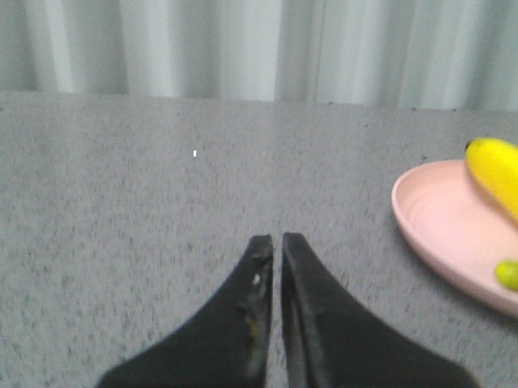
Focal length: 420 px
If someone blew on the banana at (511,175) from the side facing away from the middle of the photo, which way would it drift in the image, right or left? Left
In the picture, is moving to the pink plate at (453,224) from the centre a move away from or towards the left edge? Away from
